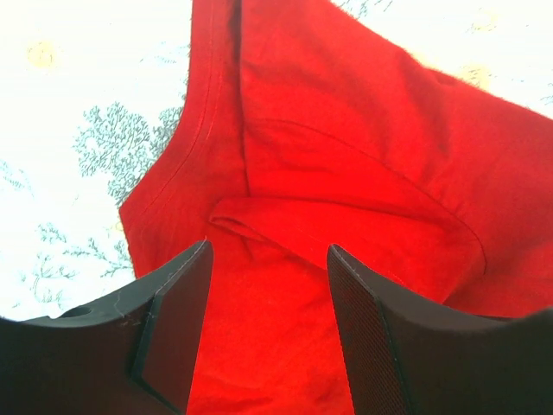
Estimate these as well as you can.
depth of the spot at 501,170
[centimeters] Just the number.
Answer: 23.5
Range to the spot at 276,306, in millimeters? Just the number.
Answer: 261
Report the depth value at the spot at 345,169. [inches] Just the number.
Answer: 9.2
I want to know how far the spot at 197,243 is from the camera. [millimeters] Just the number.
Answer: 144
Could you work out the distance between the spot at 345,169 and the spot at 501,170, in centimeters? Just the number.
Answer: 11.1
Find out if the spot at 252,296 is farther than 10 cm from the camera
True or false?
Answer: true
